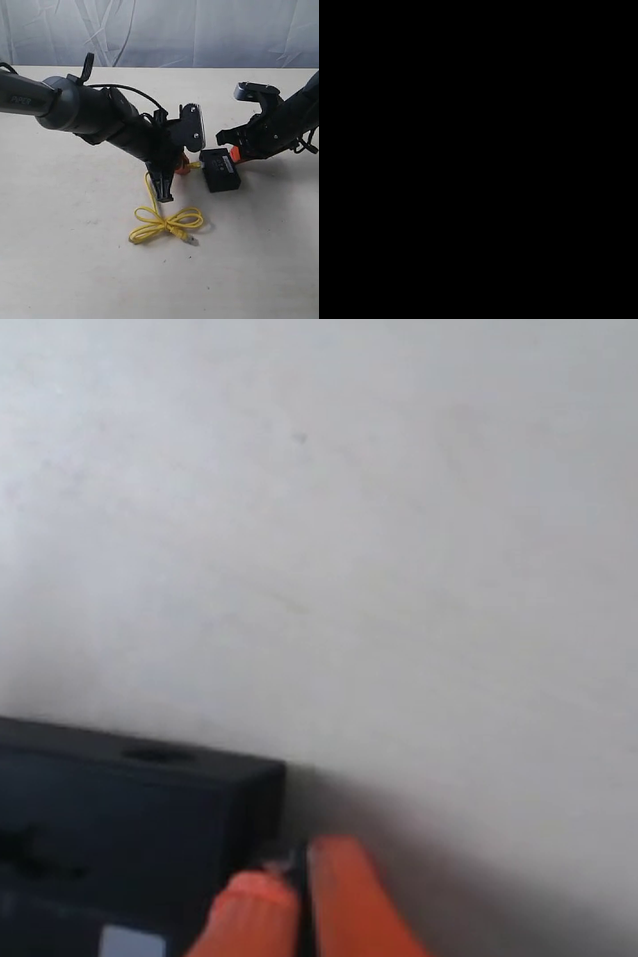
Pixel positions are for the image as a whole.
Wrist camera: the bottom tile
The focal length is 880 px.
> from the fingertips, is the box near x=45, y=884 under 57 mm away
yes
